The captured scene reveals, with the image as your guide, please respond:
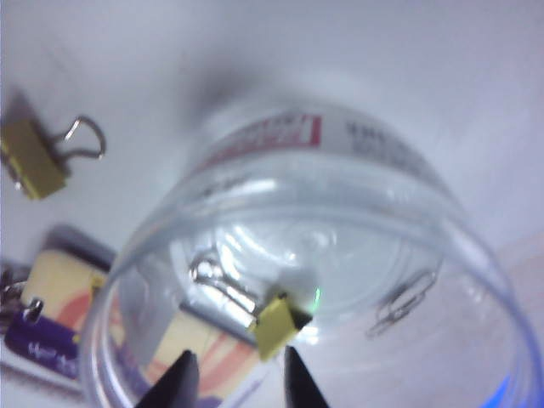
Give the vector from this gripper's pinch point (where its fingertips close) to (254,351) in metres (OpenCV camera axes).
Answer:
(-0.001, 0.025, 0.071)

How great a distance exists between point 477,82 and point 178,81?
0.09 m

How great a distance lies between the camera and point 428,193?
12.8cm

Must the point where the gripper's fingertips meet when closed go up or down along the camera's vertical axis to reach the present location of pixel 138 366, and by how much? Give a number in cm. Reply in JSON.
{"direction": "down", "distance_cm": 3.4}

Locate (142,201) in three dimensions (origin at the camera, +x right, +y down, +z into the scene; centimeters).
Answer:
(-5.0, -0.1, 14.0)

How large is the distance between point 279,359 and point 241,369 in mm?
17

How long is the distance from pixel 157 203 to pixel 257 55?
6.3cm

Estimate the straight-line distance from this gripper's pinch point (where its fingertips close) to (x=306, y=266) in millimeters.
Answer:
57

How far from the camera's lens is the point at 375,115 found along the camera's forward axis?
4.63 inches

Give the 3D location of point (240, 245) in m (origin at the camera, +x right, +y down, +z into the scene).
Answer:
(-0.014, 0.015, 0.144)

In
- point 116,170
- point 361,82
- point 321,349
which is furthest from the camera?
point 321,349

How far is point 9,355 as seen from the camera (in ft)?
0.57

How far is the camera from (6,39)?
0.392 feet

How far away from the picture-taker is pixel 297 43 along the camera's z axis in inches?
4.37

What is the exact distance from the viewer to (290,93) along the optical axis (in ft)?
0.39

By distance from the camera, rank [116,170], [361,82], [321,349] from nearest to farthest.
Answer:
[361,82], [116,170], [321,349]

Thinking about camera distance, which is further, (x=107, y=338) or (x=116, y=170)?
(x=107, y=338)

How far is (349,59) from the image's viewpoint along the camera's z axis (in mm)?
112

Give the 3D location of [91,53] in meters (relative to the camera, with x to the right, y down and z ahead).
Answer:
(-0.058, -0.047, 0.119)

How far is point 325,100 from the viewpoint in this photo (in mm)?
117

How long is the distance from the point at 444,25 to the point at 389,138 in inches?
1.32

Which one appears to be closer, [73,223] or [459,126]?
[459,126]

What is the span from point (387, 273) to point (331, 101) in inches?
2.65

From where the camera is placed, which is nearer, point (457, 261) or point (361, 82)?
point (361, 82)

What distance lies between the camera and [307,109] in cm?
11.9

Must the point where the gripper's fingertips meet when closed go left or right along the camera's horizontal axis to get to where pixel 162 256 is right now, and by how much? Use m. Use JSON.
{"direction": "left", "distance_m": 0.036}

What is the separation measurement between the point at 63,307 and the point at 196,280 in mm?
55
